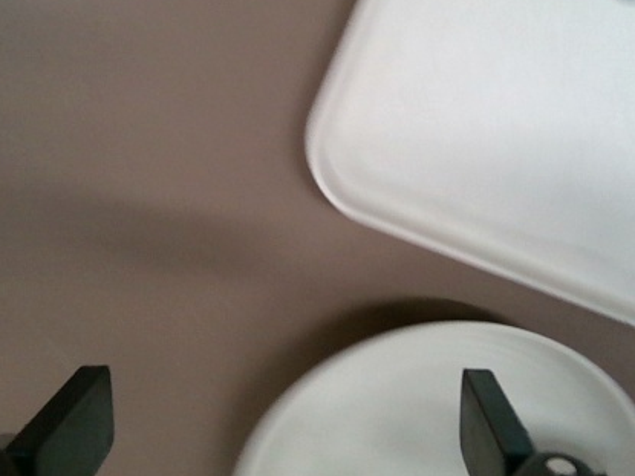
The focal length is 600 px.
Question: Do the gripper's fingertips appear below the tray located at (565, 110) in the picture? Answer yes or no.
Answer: yes

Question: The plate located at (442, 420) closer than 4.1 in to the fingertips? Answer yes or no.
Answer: no

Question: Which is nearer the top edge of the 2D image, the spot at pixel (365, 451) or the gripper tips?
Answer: the gripper tips

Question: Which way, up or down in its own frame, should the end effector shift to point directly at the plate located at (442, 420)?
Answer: down

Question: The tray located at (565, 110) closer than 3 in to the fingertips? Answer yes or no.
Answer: no

